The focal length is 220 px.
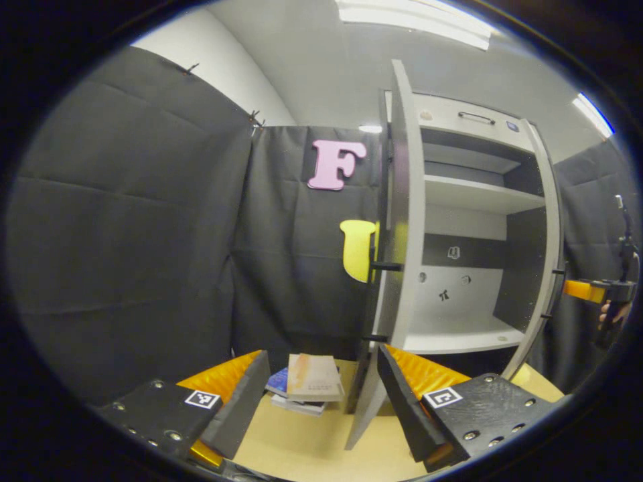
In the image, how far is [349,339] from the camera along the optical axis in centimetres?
100.4

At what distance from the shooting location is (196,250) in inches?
32.24

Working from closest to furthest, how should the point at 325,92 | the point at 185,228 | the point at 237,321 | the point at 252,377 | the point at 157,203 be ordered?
the point at 252,377 < the point at 157,203 < the point at 185,228 < the point at 237,321 < the point at 325,92

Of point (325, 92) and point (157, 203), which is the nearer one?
point (157, 203)

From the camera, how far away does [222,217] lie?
38.02 inches

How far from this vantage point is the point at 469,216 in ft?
2.143

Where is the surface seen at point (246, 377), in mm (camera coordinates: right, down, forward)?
(-42, 88, 93)

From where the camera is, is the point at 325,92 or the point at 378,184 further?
the point at 325,92

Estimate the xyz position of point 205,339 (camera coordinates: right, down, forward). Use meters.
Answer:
(-0.550, 0.534, 0.815)

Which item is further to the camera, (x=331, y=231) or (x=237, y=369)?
(x=331, y=231)

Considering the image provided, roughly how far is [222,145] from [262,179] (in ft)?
0.998

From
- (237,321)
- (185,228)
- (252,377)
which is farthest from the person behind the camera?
(237,321)

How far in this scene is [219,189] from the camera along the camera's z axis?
0.936 meters

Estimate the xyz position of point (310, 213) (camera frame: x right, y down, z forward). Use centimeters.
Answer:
(-5.5, -15.4, 106.2)

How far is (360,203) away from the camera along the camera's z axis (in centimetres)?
105.3

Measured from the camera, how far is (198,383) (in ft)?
0.257

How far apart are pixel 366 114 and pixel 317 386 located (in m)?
2.932

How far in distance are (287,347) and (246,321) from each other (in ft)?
0.916

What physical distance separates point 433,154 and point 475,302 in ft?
2.081

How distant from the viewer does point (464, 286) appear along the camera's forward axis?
65.4cm

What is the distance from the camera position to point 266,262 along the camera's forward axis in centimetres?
100.6

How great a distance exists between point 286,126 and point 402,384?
53.94 inches

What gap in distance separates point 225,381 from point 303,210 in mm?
1014
